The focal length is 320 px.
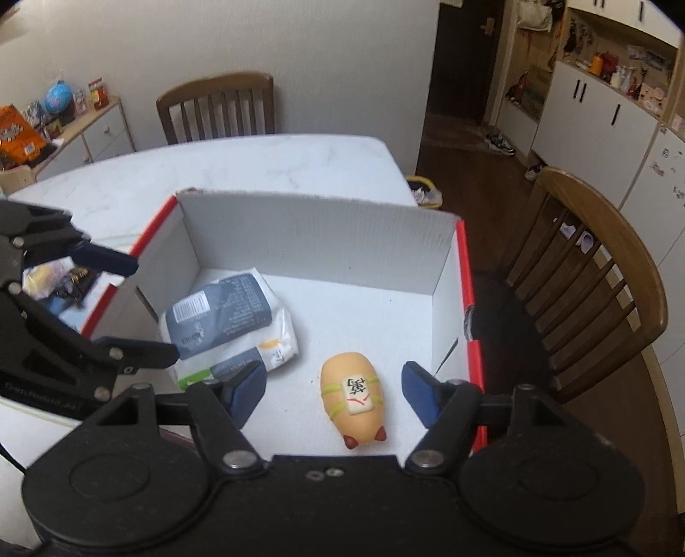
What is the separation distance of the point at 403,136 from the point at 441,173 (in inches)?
33.04

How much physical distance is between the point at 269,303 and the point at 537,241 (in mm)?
1776

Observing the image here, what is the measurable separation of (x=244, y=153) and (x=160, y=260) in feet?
1.180

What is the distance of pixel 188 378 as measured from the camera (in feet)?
0.774

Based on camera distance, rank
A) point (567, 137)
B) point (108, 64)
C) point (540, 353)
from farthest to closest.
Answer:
1. point (567, 137)
2. point (108, 64)
3. point (540, 353)

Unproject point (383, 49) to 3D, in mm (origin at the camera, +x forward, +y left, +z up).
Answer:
(920, -176, 902)

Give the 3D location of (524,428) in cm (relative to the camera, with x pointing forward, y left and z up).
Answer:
(6.1, -4.5, -3.2)

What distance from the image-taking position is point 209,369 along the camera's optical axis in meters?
0.244

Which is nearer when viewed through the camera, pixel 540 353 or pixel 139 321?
pixel 139 321

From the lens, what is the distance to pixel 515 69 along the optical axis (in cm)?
193.5

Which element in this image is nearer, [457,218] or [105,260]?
[105,260]

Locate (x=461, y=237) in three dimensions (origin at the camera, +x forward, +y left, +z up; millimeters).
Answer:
(246, -103, 45)

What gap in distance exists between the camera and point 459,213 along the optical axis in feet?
5.526

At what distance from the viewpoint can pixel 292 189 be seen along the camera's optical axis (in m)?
0.467

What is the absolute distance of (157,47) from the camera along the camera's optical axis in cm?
80.0

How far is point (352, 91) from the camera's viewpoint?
1.059m

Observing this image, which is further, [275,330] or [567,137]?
[567,137]

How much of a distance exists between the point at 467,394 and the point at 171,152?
0.706 metres

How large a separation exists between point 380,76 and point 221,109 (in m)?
0.634

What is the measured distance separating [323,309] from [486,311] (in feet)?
1.795

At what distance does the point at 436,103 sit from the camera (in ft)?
8.014

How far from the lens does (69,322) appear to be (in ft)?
1.011

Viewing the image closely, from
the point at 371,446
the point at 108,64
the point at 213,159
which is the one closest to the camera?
the point at 371,446
